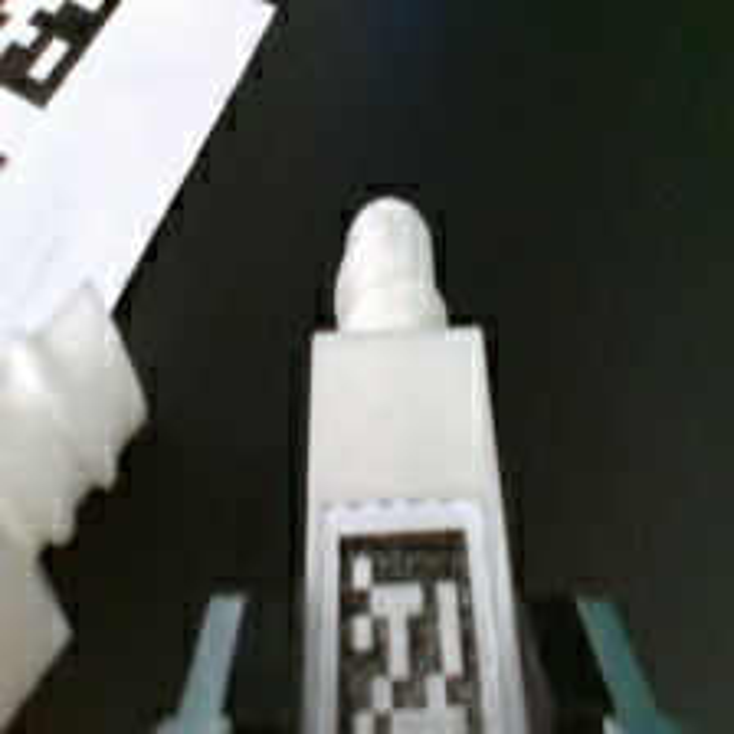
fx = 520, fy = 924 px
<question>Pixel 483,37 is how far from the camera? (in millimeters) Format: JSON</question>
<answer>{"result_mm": 178}</answer>
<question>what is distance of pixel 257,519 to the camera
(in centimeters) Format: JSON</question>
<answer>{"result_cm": 11.1}</answer>
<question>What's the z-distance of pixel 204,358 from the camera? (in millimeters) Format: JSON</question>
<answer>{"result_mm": 125}</answer>
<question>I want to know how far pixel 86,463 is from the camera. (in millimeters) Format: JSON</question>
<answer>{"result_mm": 94}</answer>
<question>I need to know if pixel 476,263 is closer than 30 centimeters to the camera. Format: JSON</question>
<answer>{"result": true}</answer>
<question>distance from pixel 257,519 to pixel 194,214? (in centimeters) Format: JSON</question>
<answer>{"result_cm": 5.7}</answer>
